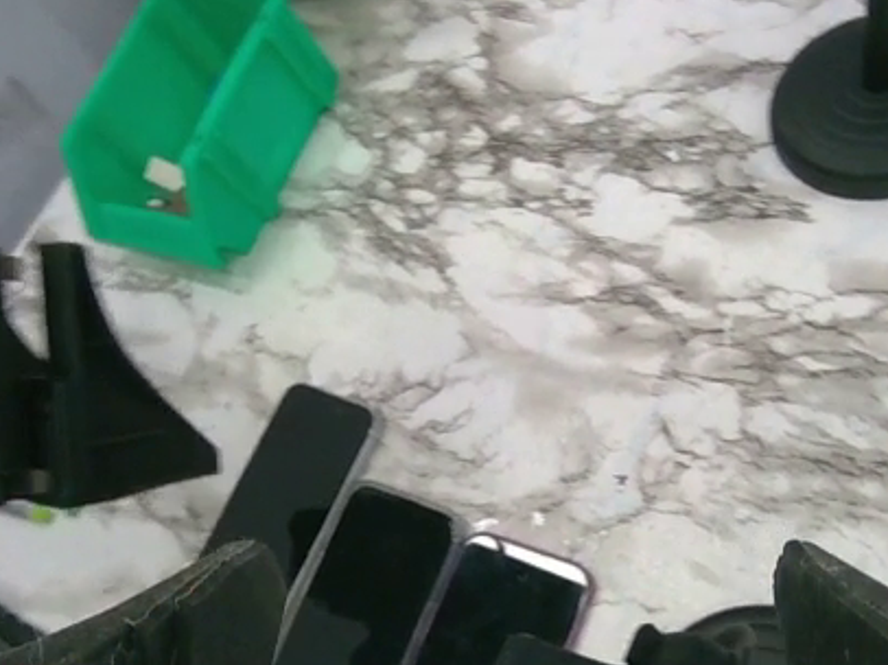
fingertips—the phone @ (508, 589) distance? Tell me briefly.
272mm.
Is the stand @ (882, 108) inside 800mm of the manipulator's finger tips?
yes
